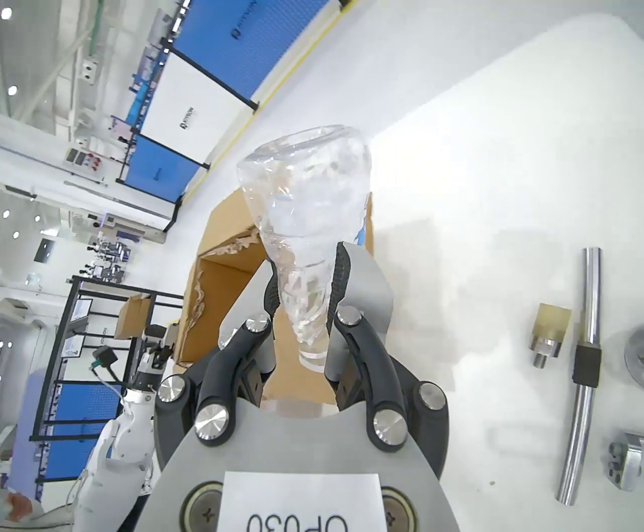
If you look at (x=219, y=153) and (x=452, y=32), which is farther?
(x=219, y=153)

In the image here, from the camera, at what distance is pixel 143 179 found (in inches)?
166.11

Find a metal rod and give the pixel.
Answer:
(583, 374)

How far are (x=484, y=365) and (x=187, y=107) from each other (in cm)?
388.8

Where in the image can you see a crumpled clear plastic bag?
(306,202)

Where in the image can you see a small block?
(624,463)

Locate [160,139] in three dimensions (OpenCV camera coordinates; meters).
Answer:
(-2.218, -1.762, 3.439)

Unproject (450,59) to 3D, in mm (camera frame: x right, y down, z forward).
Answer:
(729, -1044, 1157)

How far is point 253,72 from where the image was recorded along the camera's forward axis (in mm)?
2648

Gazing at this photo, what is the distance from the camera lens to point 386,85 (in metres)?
1.447

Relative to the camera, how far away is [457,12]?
118.4cm

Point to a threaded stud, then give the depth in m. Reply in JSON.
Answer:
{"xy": [549, 333], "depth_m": 0.205}

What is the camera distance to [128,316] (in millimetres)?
1284

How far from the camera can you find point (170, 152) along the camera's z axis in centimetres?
372.5

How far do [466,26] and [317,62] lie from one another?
1448 mm

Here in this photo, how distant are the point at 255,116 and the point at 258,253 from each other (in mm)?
3148

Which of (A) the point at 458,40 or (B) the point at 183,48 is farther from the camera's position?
(B) the point at 183,48

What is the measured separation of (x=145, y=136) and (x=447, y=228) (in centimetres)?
440.1

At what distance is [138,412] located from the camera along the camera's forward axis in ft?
1.584

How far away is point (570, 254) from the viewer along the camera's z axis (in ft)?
0.712

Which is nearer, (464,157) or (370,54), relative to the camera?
(464,157)
